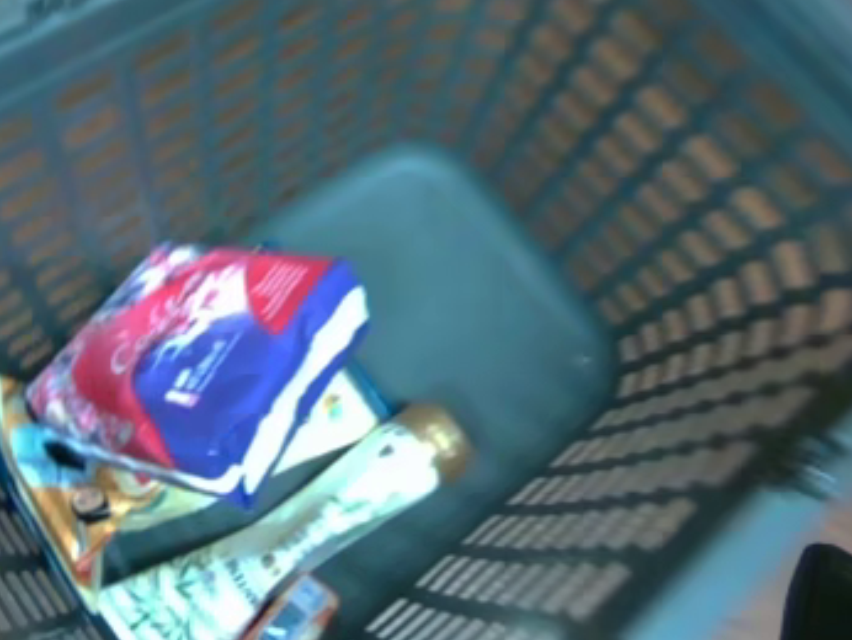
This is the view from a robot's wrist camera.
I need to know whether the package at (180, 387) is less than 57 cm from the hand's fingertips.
yes
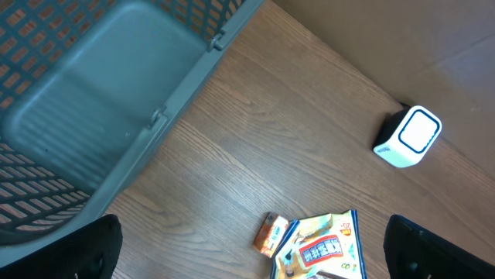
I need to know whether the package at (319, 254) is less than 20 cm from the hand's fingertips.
no
